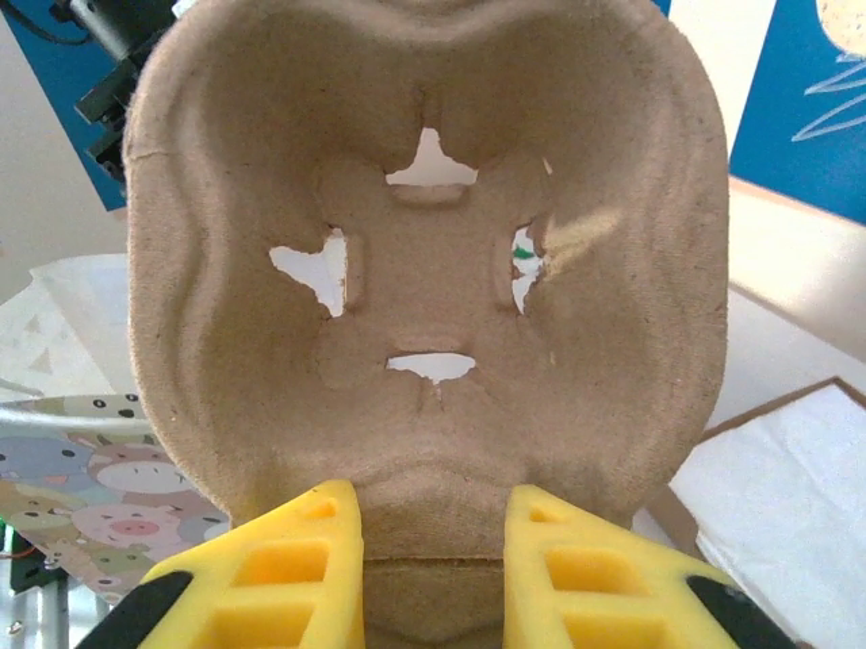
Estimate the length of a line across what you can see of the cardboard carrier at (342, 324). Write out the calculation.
True size ≈ 10.2 cm
Opposite edges: (130, 324), (725, 324)
Size in pixels = 725 - 130 = 595 px
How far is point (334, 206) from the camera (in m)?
0.13
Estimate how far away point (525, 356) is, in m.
0.13
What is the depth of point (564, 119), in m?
0.11
